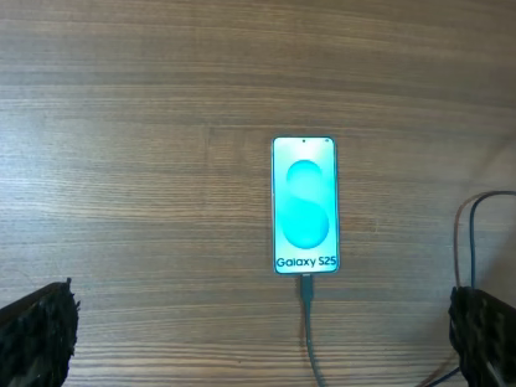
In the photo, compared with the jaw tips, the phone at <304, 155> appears higher.
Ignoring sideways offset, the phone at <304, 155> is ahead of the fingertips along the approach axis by 33 cm.
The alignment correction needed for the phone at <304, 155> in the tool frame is 4 cm right and 11 cm down.
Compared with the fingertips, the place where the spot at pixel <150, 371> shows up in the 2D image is lower.
